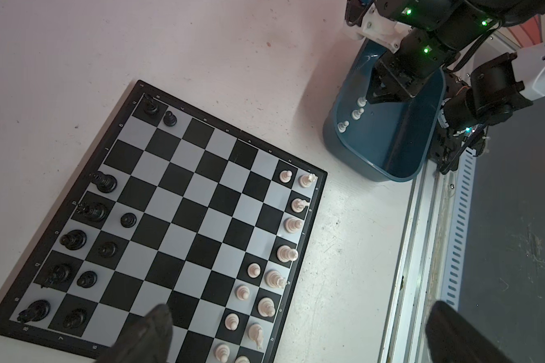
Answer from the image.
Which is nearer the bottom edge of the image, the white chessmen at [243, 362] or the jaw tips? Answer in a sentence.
The white chessmen at [243, 362] is closer to the bottom edge than the jaw tips.

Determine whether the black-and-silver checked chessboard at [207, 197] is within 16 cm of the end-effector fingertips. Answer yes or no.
No.

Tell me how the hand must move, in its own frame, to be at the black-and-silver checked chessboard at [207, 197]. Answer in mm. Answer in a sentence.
The gripper should go 111 mm left, 104 mm down and 235 mm forward.

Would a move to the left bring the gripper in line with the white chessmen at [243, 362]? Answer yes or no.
Yes.

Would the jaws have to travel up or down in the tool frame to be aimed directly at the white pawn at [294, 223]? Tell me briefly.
It's down in the gripper's frame.

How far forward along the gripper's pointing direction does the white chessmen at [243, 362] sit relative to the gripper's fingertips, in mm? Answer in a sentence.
The fingertips would come level with the white chessmen at [243, 362] after a forward move of 126 mm.

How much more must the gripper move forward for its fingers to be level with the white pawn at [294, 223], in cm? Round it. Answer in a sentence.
Along the tool axis, the white pawn at [294, 223] sits beyond the tool tip by 23 cm.

